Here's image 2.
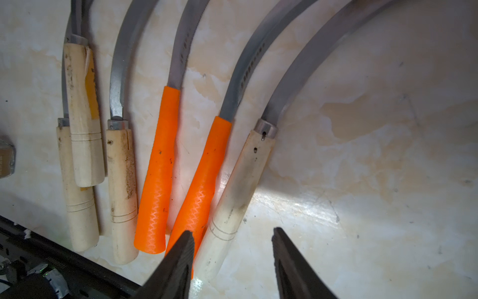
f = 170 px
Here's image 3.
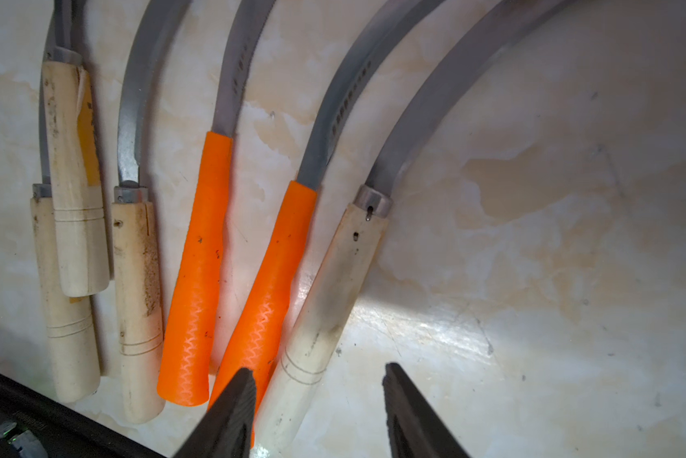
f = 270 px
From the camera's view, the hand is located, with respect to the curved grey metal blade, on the left.
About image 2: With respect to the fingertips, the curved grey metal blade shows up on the right side of the frame.
